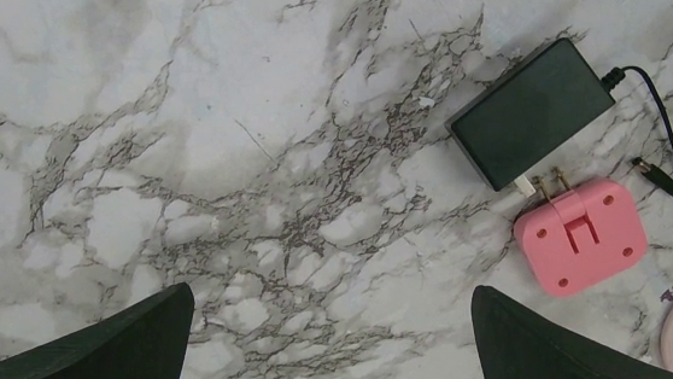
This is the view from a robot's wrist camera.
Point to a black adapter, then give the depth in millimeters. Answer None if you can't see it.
(x=530, y=111), 239 millimeters
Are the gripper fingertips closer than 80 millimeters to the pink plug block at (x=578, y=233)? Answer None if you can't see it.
No.
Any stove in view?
No.
